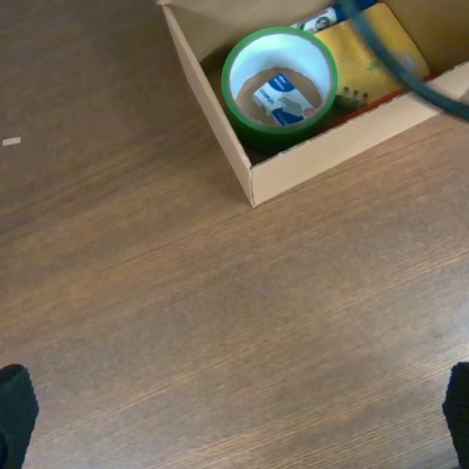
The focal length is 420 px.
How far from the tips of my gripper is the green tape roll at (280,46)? 31.6 centimetres
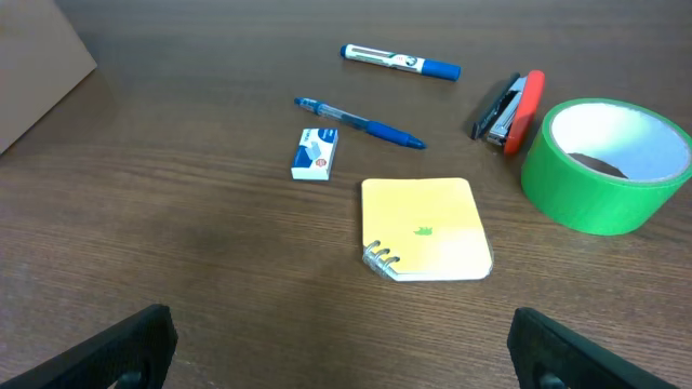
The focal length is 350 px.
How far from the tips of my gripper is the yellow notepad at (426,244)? 14.8 centimetres
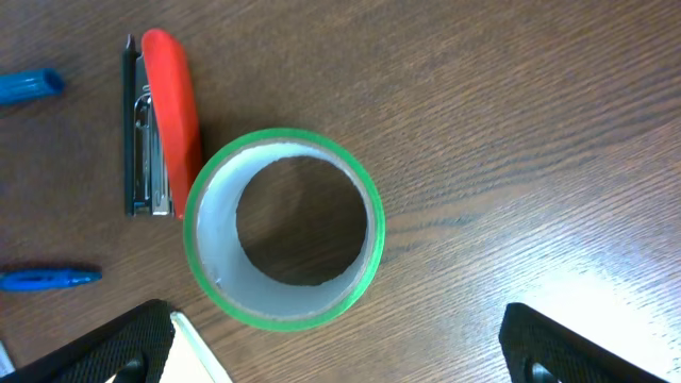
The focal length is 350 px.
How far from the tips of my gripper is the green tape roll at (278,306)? 7.7 centimetres
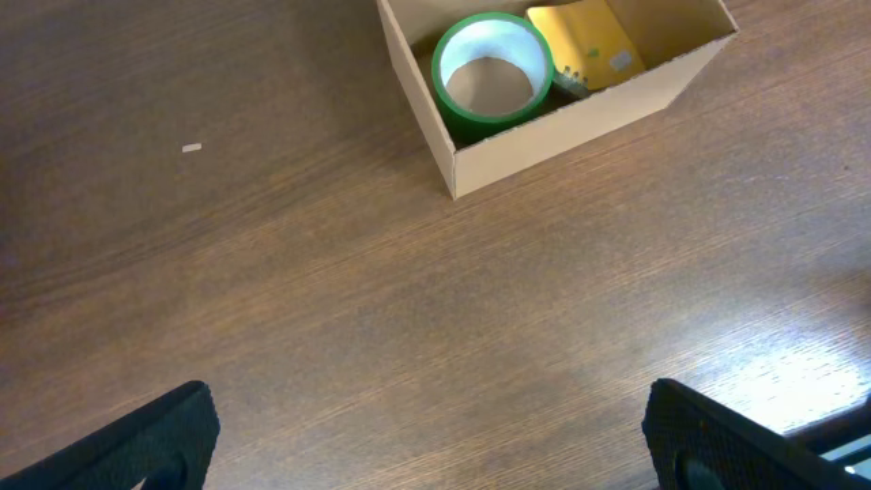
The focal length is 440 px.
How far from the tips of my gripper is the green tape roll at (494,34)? 32.9 centimetres
